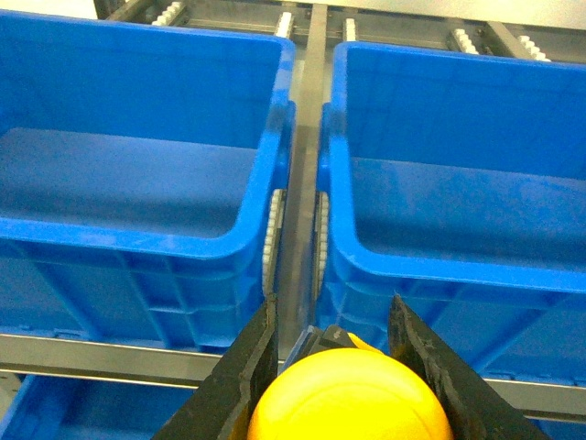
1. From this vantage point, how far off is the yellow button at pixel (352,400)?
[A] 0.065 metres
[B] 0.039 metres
A
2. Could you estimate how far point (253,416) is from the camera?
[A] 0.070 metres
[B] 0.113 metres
A
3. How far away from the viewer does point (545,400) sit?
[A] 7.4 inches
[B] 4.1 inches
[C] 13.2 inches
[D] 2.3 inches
C
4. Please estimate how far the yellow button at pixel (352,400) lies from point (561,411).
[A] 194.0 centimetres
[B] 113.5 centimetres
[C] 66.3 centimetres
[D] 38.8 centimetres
D
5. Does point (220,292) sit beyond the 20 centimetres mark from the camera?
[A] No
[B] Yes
B
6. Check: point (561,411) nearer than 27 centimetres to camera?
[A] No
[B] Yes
A
